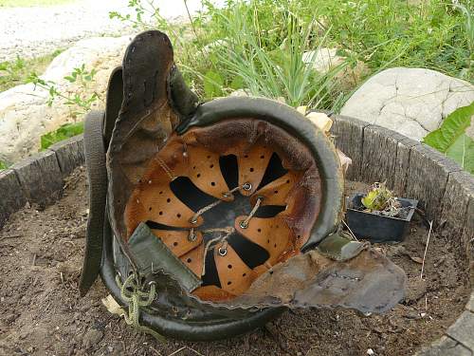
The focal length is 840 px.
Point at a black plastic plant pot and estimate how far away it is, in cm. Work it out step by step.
Position in the image: (378, 221)
Edge pixels: (346, 218), (409, 223)
Apparent size = sqrt((409 - 346)^2 + (223 - 218)^2) = 63 px
Real size: about 7.7 cm
Depth = focal length * real size / apparent size = 840 * 7.7 / 63 = 102.7 cm
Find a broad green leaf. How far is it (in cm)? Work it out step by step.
Position in the image: (61, 134)
Edge pixels: (41, 143), (82, 124)
Apparent size = sqrt((82 - 41)^2 + (143 - 124)^2) = 45 px
Real size: about 6.7 cm
Depth = focal length * real size / apparent size = 840 * 6.7 / 45 = 125.1 cm
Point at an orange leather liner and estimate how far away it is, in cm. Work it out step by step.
Position in the image: (211, 181)
Edge pixels: (126, 206), (319, 189)
Apparent size = sqrt((319 - 126)^2 + (206 - 189)^2) = 194 px
Real size: about 20.2 cm
Depth = focal length * real size / apparent size = 840 * 20.2 / 194 = 87.5 cm
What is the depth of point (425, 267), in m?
0.931
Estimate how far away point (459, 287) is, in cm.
88.0
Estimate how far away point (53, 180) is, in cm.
107.8
